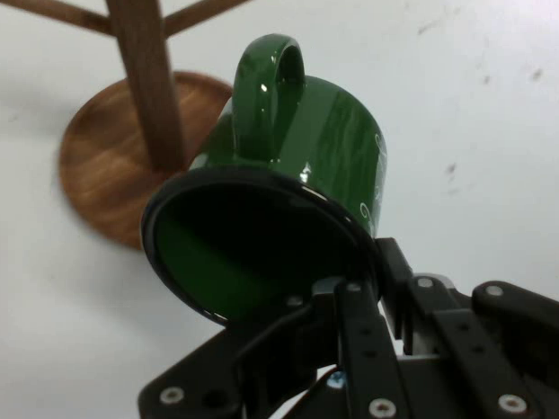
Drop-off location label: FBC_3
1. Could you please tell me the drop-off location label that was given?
The drop-off location label is FBC_3.
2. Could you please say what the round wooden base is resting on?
The round wooden base is resting on a white surface.
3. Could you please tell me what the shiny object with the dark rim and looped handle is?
It is a mug.
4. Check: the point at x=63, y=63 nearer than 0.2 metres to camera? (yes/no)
No.
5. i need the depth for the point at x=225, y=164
The camera is 0.162 metres from the point at x=225, y=164.
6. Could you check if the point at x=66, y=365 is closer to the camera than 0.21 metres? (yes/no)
No.
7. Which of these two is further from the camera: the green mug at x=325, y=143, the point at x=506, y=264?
I'd go with the point at x=506, y=264.
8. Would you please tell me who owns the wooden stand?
Sorry, the photo can't show that.
